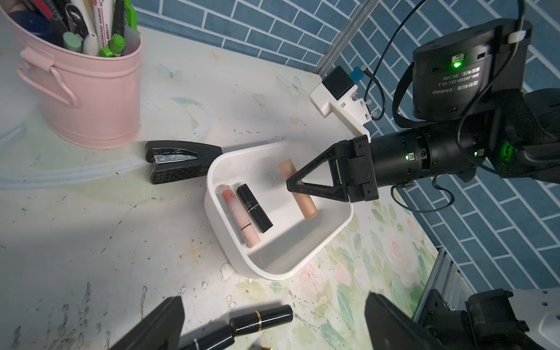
Is pixel x=474, y=279 or pixel x=158, y=301 the nearer one?

pixel x=158, y=301

Is pixel x=498, y=209 or pixel x=346, y=87 the nearer one?

pixel x=346, y=87

depth from camera for pixel x=418, y=262

about 20.2 inches

Tell me the distance between the camera and pixel x=381, y=212.

about 21.0 inches

How far from the camera would you say pixel x=463, y=191 is?

about 22.3 inches

